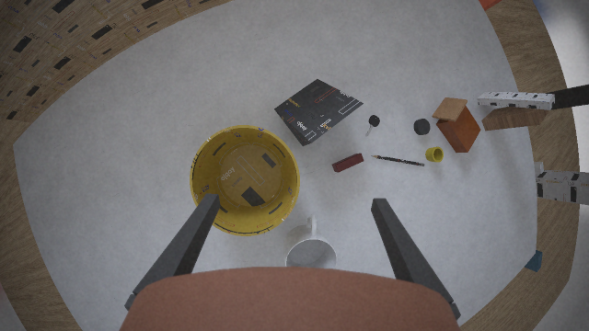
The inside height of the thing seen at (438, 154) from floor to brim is 0.029 meters.
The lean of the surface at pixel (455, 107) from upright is 21 degrees.
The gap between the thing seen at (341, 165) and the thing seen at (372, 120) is 0.045 meters.
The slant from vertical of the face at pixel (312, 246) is 90 degrees.
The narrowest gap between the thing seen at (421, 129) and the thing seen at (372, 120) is 0.096 meters.
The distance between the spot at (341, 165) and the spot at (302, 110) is 0.134 meters.
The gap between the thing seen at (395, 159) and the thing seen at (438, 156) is 0.015 meters.
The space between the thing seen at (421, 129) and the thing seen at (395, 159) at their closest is 0.067 meters.
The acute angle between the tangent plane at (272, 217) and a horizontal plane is 86 degrees.
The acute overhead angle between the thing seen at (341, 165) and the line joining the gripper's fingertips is 24 degrees.
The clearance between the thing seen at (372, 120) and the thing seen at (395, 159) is 0.043 meters.
